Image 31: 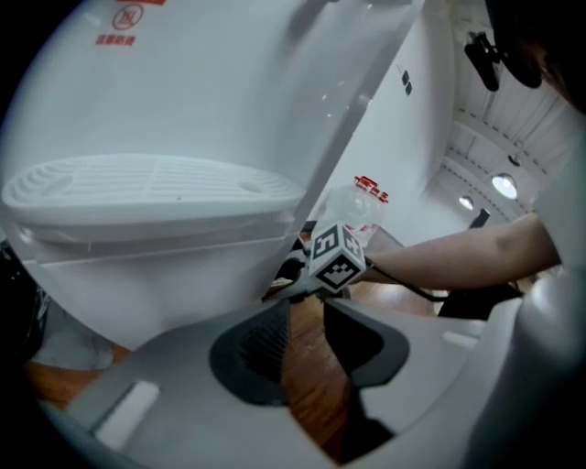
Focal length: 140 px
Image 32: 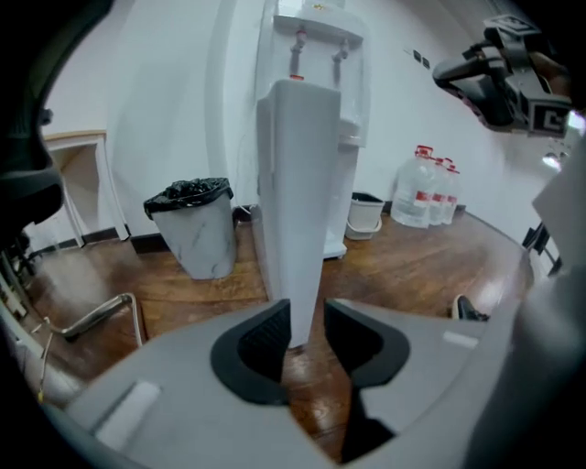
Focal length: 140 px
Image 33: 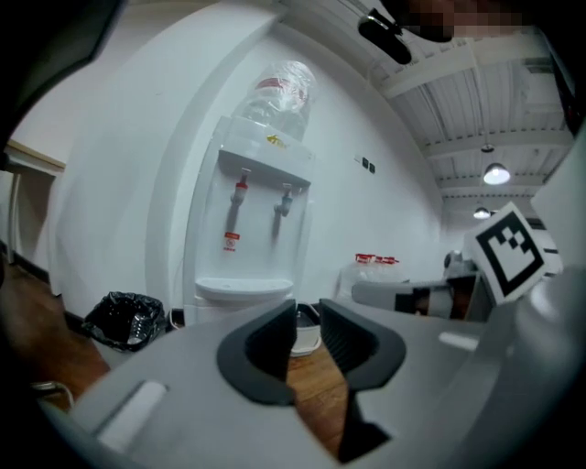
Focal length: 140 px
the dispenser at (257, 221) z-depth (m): 0.334
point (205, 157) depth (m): 0.235
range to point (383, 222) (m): 1.322
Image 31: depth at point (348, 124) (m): 0.109
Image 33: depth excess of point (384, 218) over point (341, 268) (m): 0.292
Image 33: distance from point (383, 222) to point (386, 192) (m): 0.352
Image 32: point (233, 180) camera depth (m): 0.671
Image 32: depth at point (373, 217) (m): 0.561
